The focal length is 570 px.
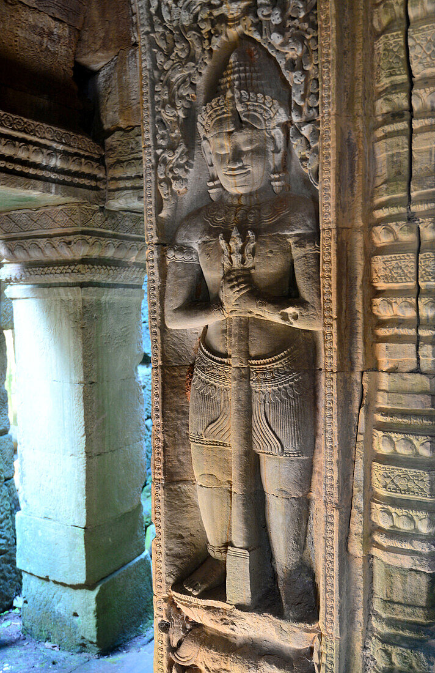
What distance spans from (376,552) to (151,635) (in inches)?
107

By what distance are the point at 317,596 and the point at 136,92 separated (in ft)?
11.3

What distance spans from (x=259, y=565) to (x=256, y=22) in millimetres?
2852

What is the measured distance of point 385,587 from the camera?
2.85 m

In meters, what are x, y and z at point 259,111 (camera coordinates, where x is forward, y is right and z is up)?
(2.92, 0.22, 1.16)

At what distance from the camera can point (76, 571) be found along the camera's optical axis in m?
4.43

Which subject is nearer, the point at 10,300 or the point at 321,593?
the point at 321,593

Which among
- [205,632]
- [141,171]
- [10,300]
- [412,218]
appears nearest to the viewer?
[412,218]

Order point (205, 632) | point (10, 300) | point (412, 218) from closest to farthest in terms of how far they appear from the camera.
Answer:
point (412, 218), point (205, 632), point (10, 300)

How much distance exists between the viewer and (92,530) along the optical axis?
176 inches

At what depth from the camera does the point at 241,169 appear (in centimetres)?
298

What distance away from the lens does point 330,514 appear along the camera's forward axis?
281 centimetres

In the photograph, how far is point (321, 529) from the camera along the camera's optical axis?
9.48 ft

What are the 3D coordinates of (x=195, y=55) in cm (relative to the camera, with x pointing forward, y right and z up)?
(315, -12, 156)

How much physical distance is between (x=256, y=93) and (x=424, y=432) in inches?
74.3

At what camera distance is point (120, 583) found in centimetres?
464

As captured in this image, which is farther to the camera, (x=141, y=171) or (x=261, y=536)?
(x=141, y=171)

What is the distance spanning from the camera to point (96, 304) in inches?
176

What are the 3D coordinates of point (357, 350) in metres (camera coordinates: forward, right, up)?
(2.80, 0.69, -0.07)

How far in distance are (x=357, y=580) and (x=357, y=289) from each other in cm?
147

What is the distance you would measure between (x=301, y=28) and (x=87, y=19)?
2.13 m

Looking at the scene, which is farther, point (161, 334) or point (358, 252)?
point (161, 334)

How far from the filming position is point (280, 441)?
2908 mm
